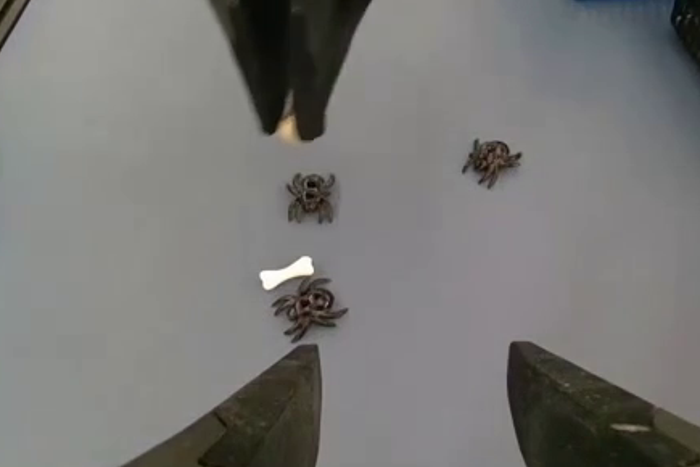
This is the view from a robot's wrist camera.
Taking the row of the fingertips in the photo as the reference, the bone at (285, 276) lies above it.
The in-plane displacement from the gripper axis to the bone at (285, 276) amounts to 1.9in left and 1.0in down.
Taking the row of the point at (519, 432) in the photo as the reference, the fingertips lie above it.
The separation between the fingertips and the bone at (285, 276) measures 5.8in.
